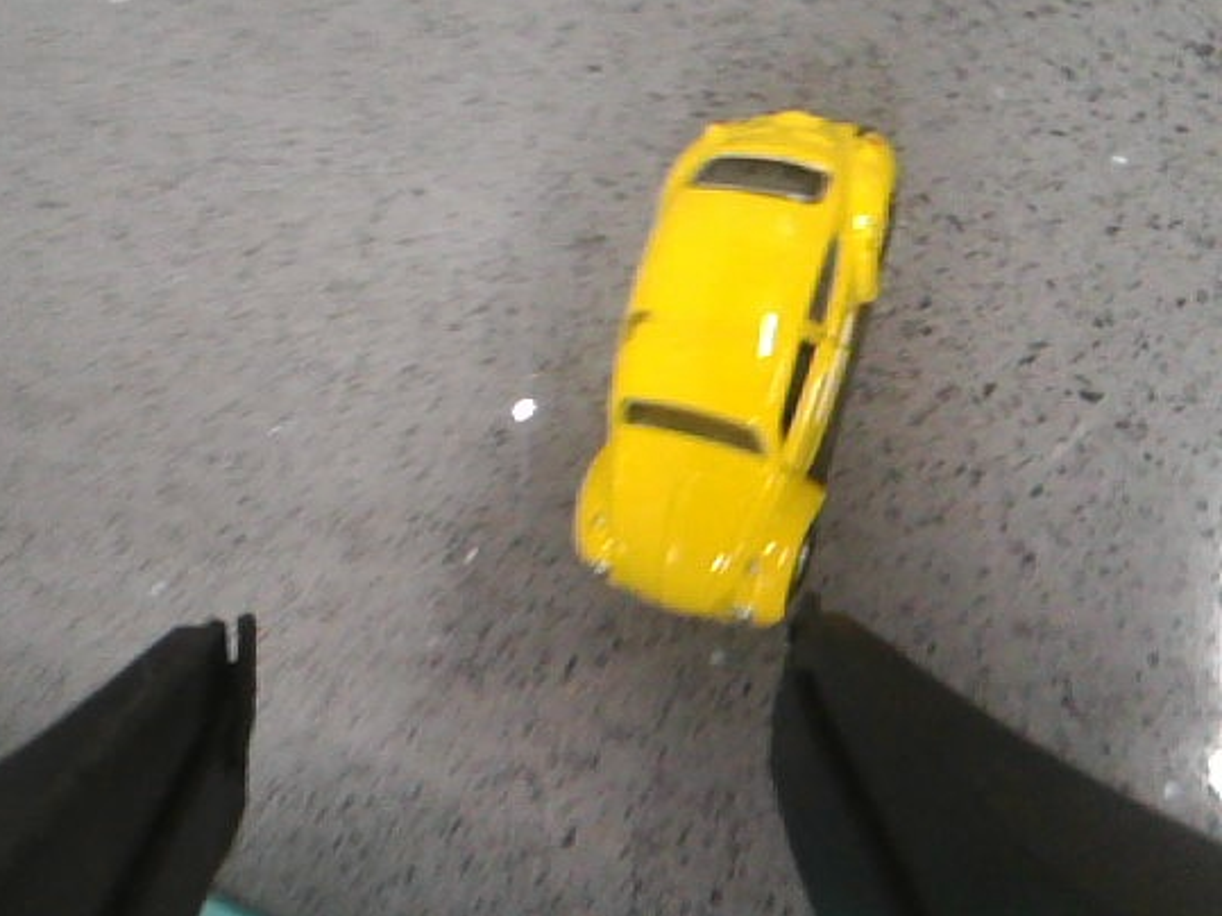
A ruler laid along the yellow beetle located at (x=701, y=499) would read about 10.4 centimetres.
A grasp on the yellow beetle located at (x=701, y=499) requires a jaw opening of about 4.6 centimetres.
